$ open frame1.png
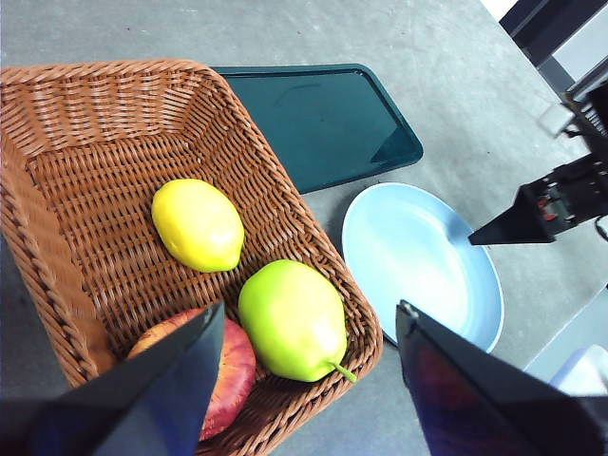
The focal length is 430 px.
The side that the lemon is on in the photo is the left.
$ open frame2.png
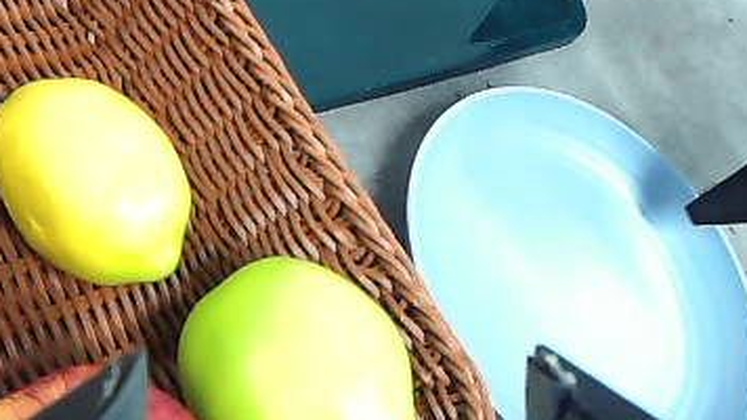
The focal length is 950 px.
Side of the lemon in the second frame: left.
